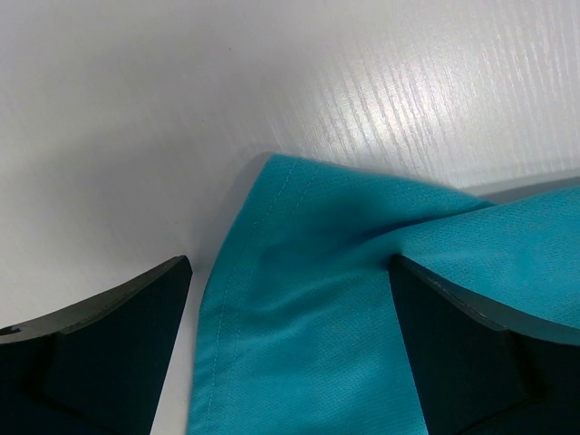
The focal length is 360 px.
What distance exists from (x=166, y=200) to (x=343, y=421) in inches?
5.29

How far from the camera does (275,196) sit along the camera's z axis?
14.3 centimetres

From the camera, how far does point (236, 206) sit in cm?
15.0

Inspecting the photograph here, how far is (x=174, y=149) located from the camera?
0.144 m

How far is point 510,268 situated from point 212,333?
0.135 meters

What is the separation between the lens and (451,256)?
0.490 ft

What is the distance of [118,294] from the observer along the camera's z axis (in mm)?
99

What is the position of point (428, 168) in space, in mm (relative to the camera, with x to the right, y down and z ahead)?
(56, -23, 146)

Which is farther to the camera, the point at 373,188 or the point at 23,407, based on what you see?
the point at 373,188

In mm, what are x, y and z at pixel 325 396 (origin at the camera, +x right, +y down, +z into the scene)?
(16, 84, 171)

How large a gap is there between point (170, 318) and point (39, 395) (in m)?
0.065

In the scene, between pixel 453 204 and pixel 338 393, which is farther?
pixel 338 393

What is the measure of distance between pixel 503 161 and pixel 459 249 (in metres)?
0.041

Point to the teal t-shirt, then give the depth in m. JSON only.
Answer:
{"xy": [308, 352], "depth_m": 0.164}

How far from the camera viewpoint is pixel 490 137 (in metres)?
0.143

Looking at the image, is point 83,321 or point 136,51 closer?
point 83,321

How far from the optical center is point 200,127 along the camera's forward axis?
141 mm

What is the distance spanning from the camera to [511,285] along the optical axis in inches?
6.09
